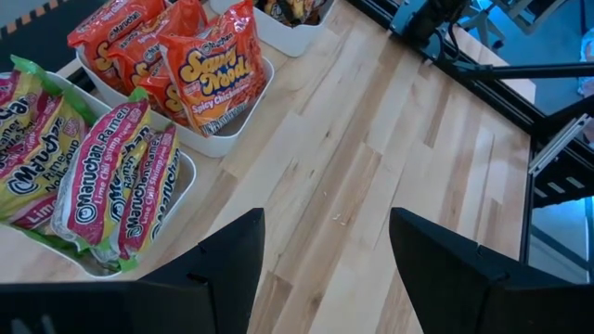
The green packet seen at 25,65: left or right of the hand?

left

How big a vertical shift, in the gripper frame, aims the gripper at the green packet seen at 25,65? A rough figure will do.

up: 53mm

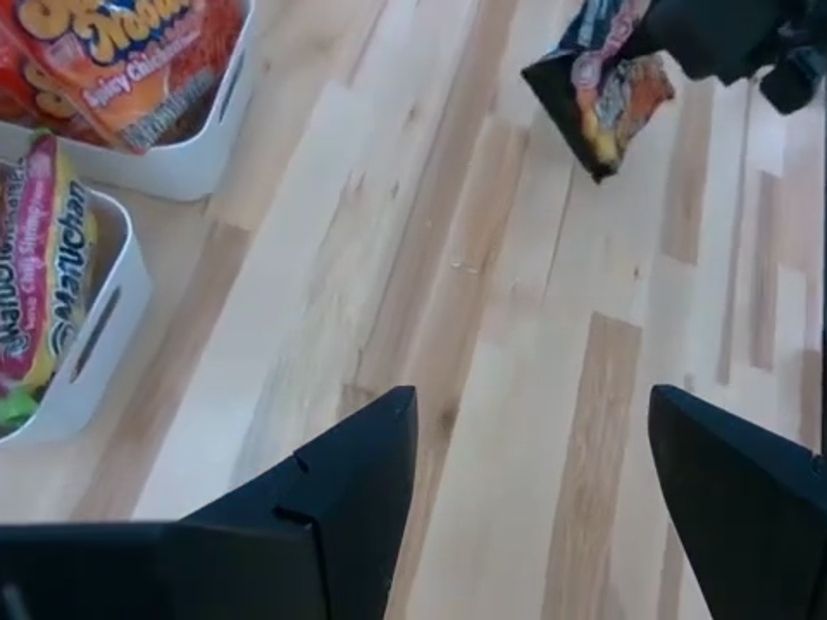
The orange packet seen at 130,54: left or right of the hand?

left

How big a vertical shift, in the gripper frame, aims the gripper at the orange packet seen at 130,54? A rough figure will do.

up: 87mm

